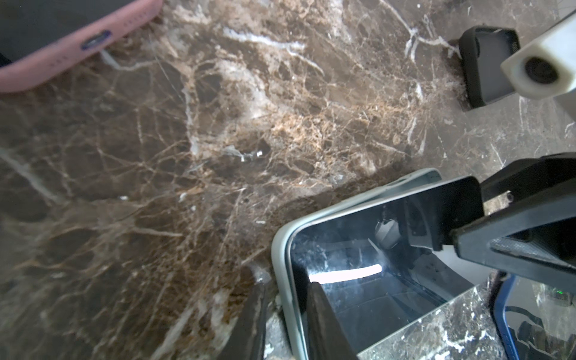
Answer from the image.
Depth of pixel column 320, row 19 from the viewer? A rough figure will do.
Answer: ~13 centimetres
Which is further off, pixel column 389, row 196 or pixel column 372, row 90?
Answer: pixel column 372, row 90
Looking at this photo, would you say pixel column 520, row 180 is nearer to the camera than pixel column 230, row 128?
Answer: nope
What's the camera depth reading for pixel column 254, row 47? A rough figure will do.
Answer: ~11 centimetres
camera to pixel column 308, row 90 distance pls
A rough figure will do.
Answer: ~12 centimetres
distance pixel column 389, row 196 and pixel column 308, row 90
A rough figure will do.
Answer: ~8 centimetres
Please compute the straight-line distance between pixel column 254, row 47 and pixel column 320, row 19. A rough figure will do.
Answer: ~5 centimetres
